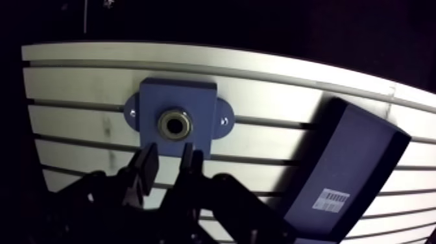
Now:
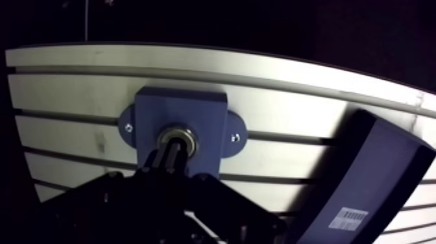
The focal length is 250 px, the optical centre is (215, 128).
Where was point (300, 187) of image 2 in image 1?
[284, 168]
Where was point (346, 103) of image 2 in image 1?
[322, 92]
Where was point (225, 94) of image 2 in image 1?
[215, 84]
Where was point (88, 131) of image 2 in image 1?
[96, 117]
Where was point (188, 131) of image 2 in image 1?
[184, 113]
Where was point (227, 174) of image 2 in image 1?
[218, 155]
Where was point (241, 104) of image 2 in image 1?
[229, 93]
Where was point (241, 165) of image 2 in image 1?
[230, 146]
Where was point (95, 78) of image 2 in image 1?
[103, 70]
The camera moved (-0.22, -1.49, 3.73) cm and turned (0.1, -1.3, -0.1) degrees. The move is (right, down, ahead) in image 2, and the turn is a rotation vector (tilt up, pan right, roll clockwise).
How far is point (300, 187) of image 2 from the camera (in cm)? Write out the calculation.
In image 1: (284, 168)
Lens distortion: too large to triangulate
Depth by eye ≈ 25.8 cm
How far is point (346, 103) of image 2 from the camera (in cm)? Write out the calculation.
In image 1: (322, 92)
Lens distortion: too large to triangulate
Depth by eye ≈ 21.7 cm
